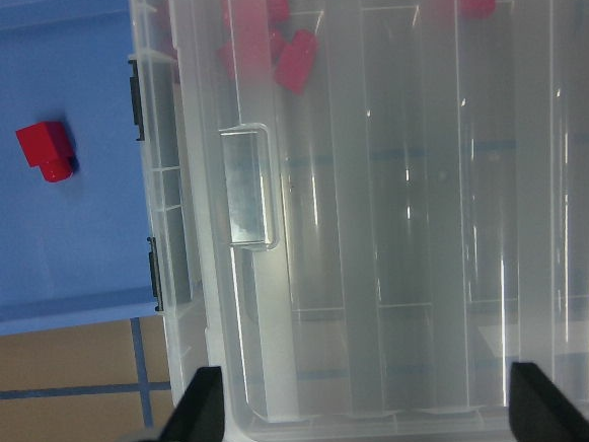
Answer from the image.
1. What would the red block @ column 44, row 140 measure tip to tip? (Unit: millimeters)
That's around 56 mm.
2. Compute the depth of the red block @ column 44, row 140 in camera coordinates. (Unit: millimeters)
Looks like 454 mm.
